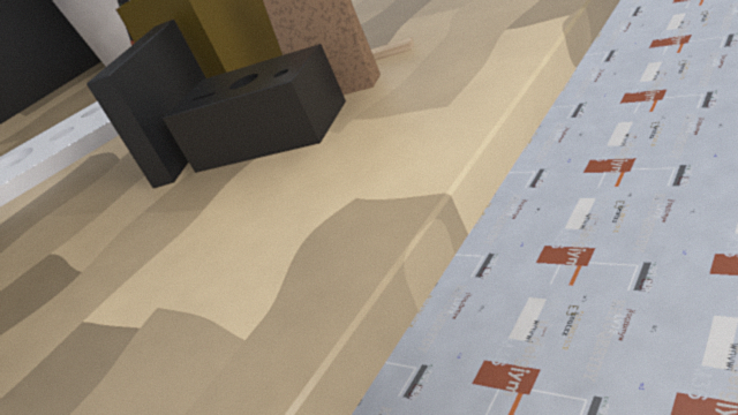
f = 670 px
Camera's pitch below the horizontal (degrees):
28
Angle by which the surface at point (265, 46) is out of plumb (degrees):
0
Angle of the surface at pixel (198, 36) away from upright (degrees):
0
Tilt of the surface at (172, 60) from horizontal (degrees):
90
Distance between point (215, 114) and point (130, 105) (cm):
6.0
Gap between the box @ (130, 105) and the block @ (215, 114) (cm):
1.5
